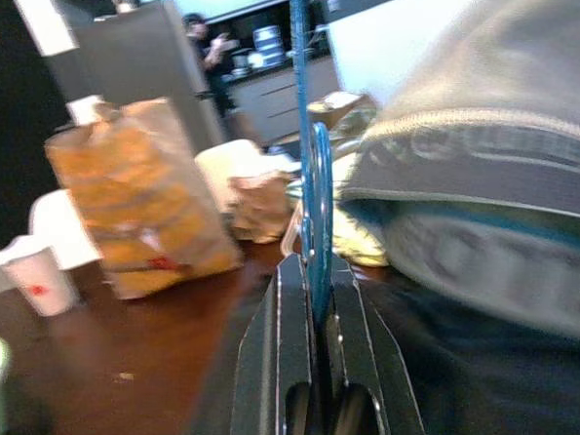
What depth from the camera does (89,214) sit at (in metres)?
0.554

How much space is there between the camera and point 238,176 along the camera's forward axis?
68.4 centimetres

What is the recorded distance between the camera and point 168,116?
593 mm

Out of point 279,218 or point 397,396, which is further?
point 279,218

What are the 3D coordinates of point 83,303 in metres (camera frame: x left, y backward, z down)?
(0.350, -0.675, 0.146)

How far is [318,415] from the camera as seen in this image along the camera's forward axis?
68mm

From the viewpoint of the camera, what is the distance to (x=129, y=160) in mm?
521

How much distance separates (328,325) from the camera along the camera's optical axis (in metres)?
0.079

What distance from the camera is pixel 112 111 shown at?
25.19 inches

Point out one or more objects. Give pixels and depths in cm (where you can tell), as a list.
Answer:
- blue hanger (307,124)
- white cup (39,271): 66.9 cm

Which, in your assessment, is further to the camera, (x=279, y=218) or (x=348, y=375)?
(x=279, y=218)

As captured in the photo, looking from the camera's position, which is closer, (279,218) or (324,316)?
(324,316)

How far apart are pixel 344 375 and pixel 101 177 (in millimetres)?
527

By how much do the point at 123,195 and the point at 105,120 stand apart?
164 millimetres

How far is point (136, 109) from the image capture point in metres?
0.571

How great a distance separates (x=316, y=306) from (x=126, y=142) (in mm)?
508

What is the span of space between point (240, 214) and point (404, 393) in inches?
25.92

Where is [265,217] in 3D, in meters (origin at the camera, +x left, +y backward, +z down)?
(0.043, -0.690, -0.001)
